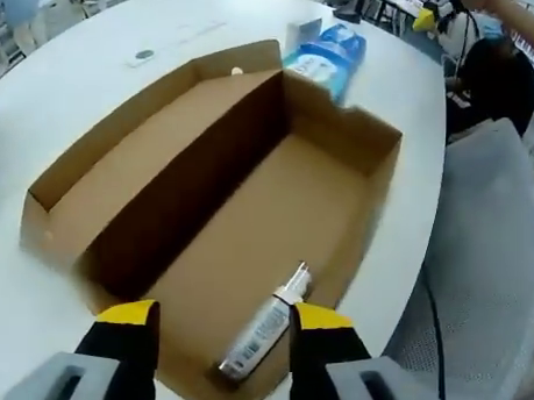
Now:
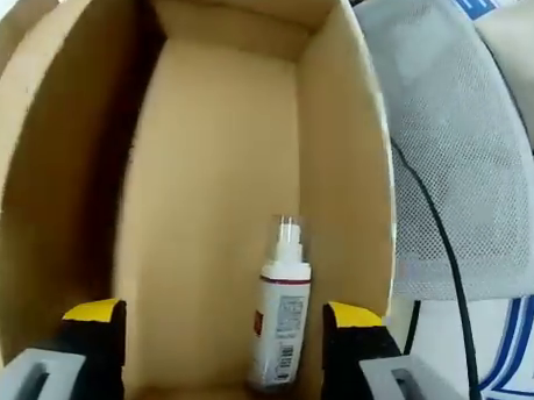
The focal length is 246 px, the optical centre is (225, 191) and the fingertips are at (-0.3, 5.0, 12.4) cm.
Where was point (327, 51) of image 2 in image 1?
[381, 175]
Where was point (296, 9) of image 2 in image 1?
[371, 140]
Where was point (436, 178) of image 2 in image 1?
[452, 317]
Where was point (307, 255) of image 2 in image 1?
[308, 296]
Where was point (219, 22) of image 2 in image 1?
[324, 132]
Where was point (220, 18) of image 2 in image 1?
[325, 130]
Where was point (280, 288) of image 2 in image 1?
[276, 302]
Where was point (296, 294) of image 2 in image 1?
[283, 311]
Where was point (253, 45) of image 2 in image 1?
[342, 156]
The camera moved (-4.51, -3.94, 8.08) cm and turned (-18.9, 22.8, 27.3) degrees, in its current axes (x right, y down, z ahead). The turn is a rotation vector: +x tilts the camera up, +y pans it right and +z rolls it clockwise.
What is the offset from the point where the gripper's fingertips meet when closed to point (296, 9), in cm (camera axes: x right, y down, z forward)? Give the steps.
Same point in image 1: (371, 140)
Lens distortion: too large to triangulate
Estimated depth ≈ 14.2 cm
Right of the camera ≈ 5.3 cm
Down from the camera ≈ -13.7 cm
Offset = (right, down, depth) - fingertips = (5.3, -13.7, 14.2) - (-0.3, 5.0, 12.4) = (5.6, -18.7, 1.8) cm
Would the fingertips close on that exact spot? no
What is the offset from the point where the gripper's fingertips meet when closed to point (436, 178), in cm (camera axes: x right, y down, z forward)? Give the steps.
Same point in image 1: (452, 317)
Lens distortion: too large to triangulate
Estimated depth ≈ 19.3 cm
Right of the camera ≈ 22.9 cm
Down from the camera ≈ -1.4 cm
Offset = (right, down, depth) - fingertips = (22.9, -1.4, 19.3) - (-0.3, 5.0, 12.4) = (23.2, -6.4, 6.9) cm
Would the fingertips close on that exact spot? no
